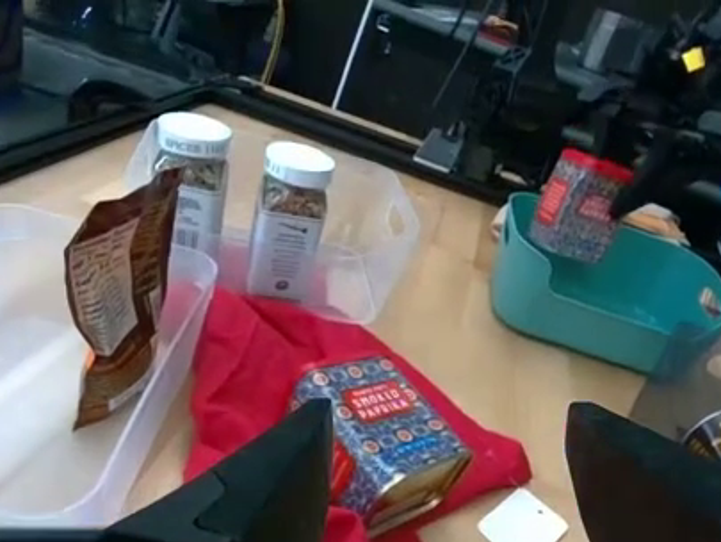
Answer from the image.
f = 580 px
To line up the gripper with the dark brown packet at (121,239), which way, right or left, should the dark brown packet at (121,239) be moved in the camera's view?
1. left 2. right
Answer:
2
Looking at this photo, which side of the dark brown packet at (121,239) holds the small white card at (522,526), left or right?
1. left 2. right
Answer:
2
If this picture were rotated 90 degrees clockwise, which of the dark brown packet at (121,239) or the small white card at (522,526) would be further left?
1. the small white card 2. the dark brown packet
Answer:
1
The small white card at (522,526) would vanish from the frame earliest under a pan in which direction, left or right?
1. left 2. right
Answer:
1
